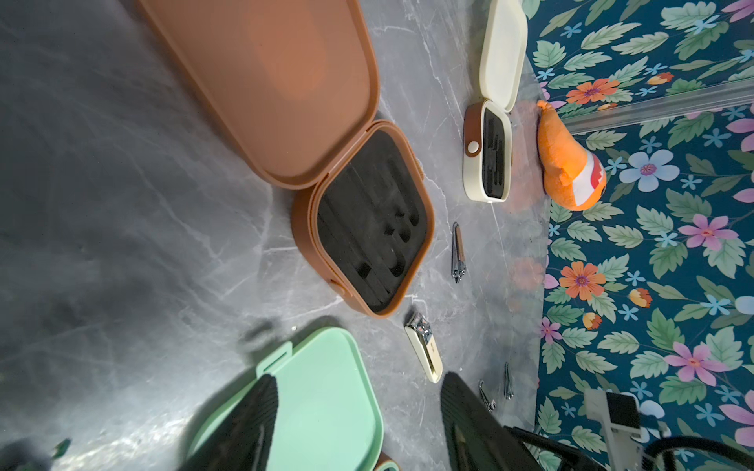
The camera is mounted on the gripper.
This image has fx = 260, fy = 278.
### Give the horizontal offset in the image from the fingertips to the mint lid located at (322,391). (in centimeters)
2.8 left

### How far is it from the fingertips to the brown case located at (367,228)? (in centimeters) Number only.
10.0

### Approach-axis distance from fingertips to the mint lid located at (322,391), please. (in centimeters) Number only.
4.8

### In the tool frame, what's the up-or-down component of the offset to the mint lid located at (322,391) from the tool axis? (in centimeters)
7.4 down

